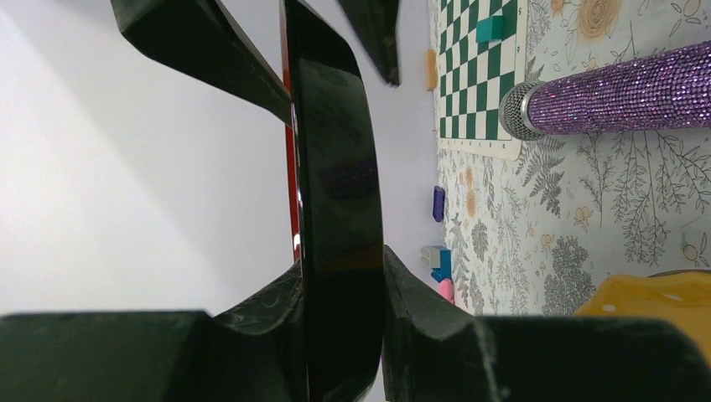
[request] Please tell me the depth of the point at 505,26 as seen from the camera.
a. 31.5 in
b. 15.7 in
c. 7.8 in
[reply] b
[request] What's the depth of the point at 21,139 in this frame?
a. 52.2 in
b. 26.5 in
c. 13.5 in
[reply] b
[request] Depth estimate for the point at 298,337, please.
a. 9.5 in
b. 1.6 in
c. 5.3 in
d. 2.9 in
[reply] d
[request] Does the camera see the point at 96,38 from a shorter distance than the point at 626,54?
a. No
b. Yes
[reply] a
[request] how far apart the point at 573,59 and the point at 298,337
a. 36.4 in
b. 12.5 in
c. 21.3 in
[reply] b
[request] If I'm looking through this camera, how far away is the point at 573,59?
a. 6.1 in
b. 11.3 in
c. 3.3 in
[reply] b
